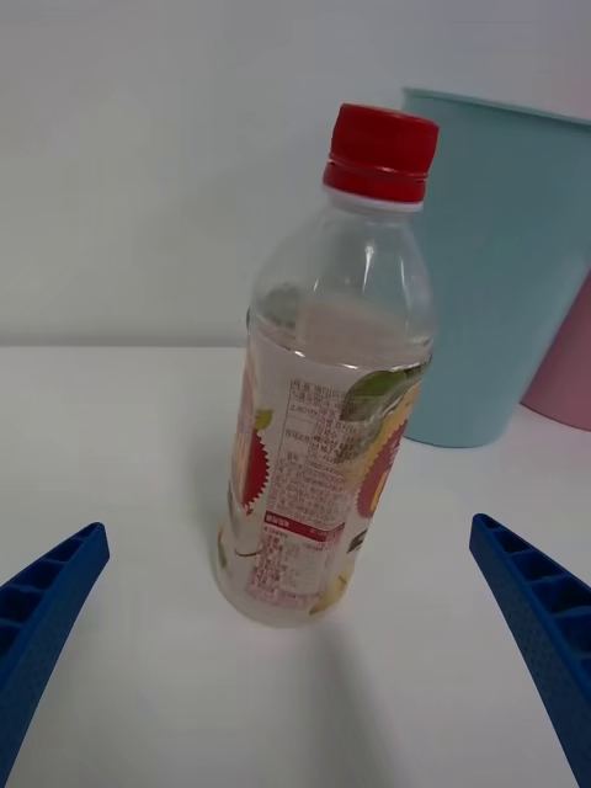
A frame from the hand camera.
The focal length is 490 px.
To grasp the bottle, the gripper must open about 0.062 metres.
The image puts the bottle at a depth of 0.158 metres.
